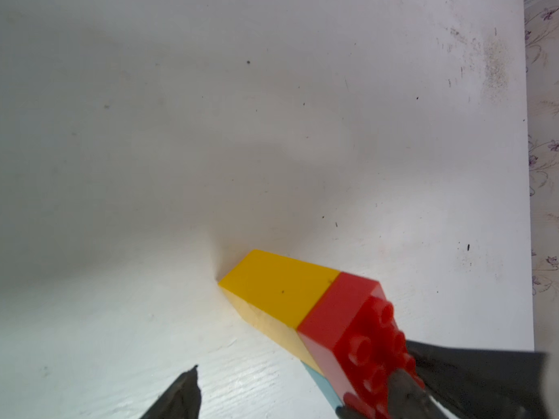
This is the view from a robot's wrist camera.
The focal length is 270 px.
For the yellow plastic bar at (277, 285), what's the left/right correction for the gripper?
Best guess: 9 mm left.
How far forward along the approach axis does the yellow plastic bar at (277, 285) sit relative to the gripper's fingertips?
Around 50 mm forward.
